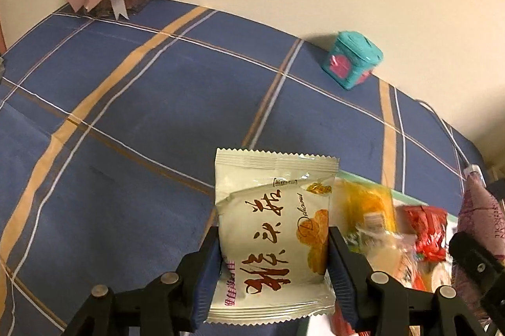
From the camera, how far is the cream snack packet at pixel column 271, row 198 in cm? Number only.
10.8
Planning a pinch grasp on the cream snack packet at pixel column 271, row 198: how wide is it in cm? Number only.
4.8
